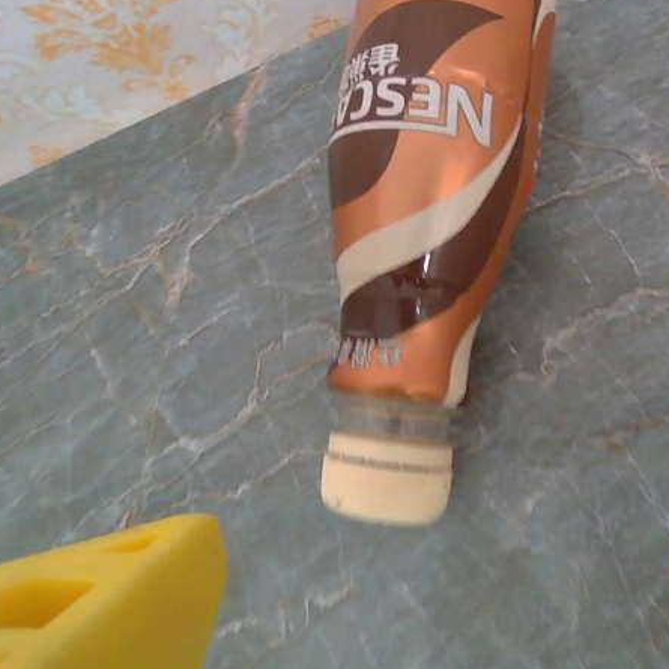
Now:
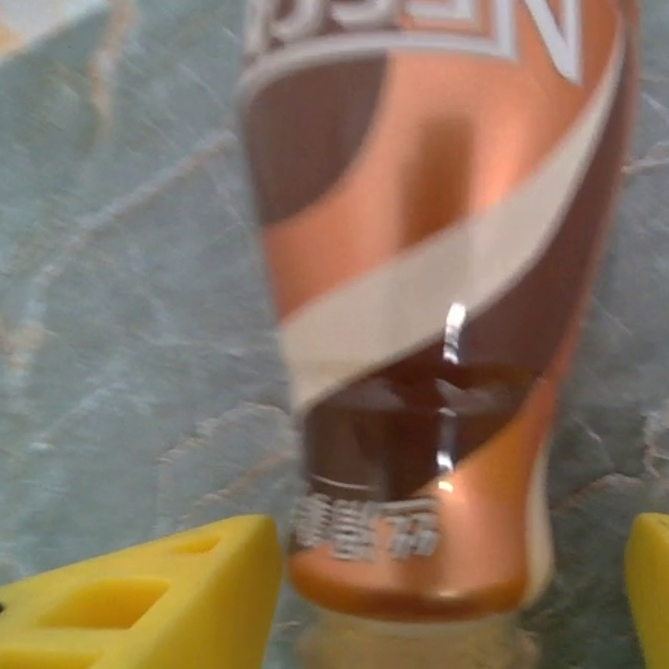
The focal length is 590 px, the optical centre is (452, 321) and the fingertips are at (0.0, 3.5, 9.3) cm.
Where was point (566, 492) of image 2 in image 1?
[493, 381]
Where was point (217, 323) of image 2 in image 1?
[298, 275]
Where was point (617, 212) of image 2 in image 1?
[545, 222]
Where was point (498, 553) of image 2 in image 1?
[433, 374]
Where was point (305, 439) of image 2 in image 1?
[343, 313]
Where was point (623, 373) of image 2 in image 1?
[535, 315]
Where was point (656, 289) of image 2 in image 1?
[561, 267]
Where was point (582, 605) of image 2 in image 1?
[494, 443]
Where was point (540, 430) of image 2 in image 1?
[467, 322]
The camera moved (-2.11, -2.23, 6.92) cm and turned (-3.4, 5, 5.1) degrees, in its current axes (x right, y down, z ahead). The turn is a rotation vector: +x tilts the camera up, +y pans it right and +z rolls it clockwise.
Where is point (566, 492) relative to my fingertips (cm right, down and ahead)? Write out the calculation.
Same point in image 1: (493, 381)
Lens distortion: small
With the camera's turn undone = (493, 381) rotated by (3.4, -5, -5.1) degrees = (445, 344)
Disparity in y = 344 - 492 = -148 px
Pixels from centre = 344 - 321 = 23 px
Depth = (focal length * move down - pixels from centre * move ahead) / disparity = (590 * (-2.23) - 23 * 6.92) / (-148) = (-1315.7 - 159.16) / (-148) = -1474.86 / (-148) = 10.0 cm
Right of the camera = (x - centre x) * depth / focal length = (566 - 452) * 10.0 / 590 = 1.9 cm
Down from the camera = (y - centre y) * depth / focal length = (492 - 321) * 10.0 / 590 = 2.9 cm
From the fingertips = (right, down, depth) - fingertips = (1.9, 2.9, 10.0) - (0.0, 3.5, 9.3) = (1.9, -0.6, 0.7) cm
Would closing now pinch that exact spot? maybe
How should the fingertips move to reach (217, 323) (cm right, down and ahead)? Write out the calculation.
Same point in image 1: (298, 275)
Lens distortion: small
With the camera's turn undone = (298, 275) rotated by (3.4, -5, -5.1) degrees = (235, 255)
Disparity in y = 255 - 323 = -68 px
Pixels from centre = 255 - 321 = -66 px
Depth = (focal length * move down - pixels from centre * move ahead) / disparity = (590 * (-2.23) - (-66) * 6.92) / (-68) = (-1315.7 - (-456.72)) / (-68) = -858.98 / (-68) = 12.6 cm
Right of the camera = (x - centre x) * depth / focal length = (217 - 452) * 12.6 / 590 = -5.0 cm
Down from the camera = (y - centre y) * depth / focal length = (323 - 321) * 12.6 / 590 = 0.0 cm
From the fingertips = (right, down, depth) - fingertips = (-5.0, 0.0, 12.6) - (0.0, 3.5, 9.3) = (-5.0, -3.5, 3.3) cm
Would closing now pinch that exact spot? no
